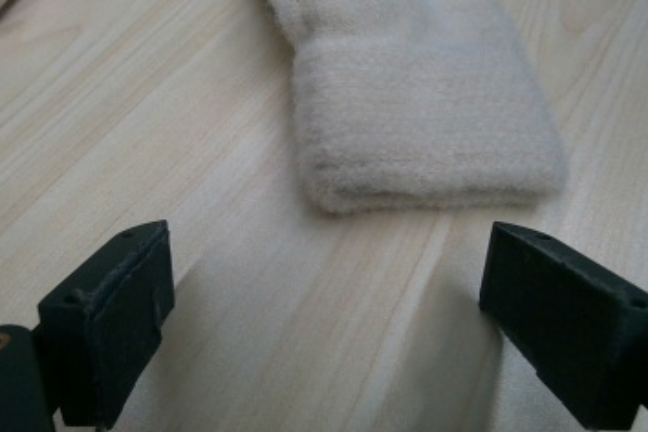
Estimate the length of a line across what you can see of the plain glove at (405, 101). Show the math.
Physical size ≈ 7.6 cm
Edges: (295, 107), (542, 95)
Apparent size = √((542 - 295)² + (107 - 95)²) = 247 px
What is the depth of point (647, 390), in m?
0.059
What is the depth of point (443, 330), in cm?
10.0
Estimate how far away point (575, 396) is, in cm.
6.7
